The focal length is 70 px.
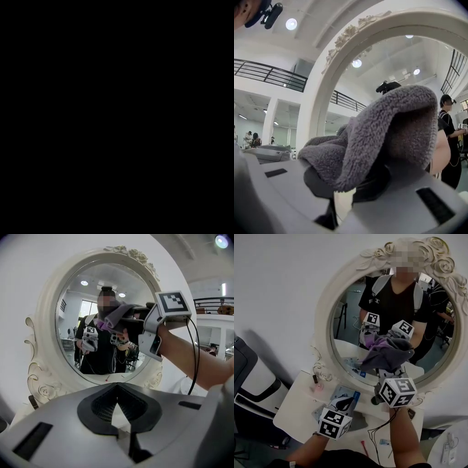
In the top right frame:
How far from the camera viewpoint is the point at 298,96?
1.934 metres

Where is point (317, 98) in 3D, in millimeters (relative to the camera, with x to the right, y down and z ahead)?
(-127, -73, 244)

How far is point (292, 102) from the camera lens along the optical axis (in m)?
1.783

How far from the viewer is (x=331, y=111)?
9.420 ft

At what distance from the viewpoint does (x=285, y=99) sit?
1641mm

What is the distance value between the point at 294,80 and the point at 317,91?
10.236 ft

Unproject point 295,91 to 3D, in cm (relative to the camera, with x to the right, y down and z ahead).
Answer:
(-190.7, -88.7, 187.9)

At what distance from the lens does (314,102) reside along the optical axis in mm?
242

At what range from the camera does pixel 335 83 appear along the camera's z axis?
25.9 centimetres

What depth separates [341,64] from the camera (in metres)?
0.219

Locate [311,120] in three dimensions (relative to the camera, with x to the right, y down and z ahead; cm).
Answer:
(-14.9, 1.5, 23.8)

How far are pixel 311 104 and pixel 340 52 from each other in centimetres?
22.5

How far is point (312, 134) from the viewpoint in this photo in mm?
234

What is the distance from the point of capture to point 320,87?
0.782 ft

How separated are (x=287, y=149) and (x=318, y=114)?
141.3 cm
